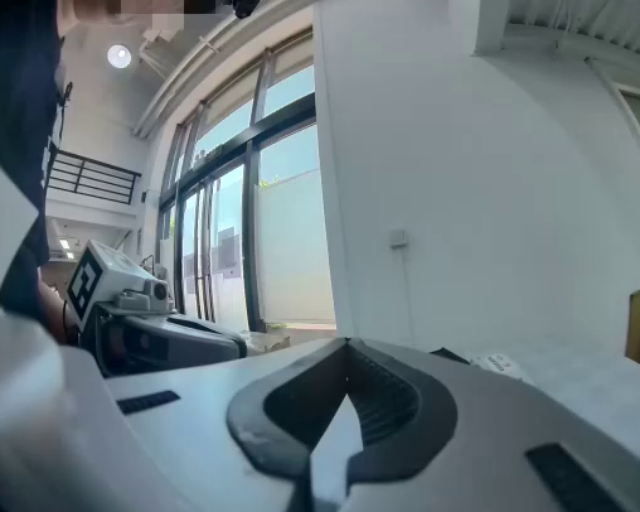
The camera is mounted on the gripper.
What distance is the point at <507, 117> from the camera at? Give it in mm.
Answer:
Somewhere near 567 mm.
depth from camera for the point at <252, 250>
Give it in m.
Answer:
Its depth is about 1.736 m.
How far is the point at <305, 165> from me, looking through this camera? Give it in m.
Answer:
The point at <305, 165> sits about 1.577 m away.
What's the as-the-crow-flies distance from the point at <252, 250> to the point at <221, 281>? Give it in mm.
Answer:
Straight line: 612 mm.
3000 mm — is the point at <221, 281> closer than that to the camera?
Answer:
Yep
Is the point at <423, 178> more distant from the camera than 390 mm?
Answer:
Yep
